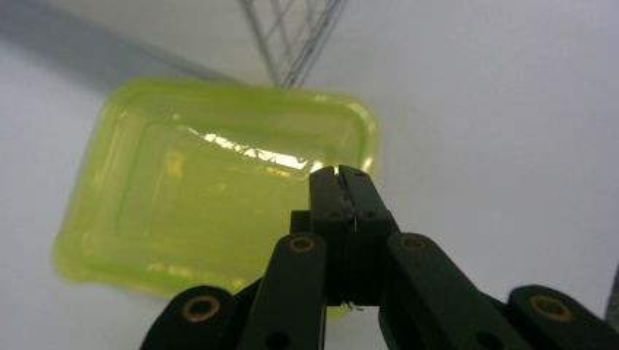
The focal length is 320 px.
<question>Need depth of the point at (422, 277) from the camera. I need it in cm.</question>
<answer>About 6.1 cm</answer>
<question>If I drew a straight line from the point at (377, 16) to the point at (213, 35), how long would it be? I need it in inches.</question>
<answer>About 4.6 in</answer>
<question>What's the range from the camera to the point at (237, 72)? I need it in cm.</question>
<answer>About 21.7 cm</answer>
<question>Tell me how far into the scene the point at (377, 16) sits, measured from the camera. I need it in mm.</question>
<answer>About 224 mm</answer>
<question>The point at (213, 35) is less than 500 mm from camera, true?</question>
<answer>Yes</answer>
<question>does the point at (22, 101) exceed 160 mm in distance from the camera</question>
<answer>Yes</answer>
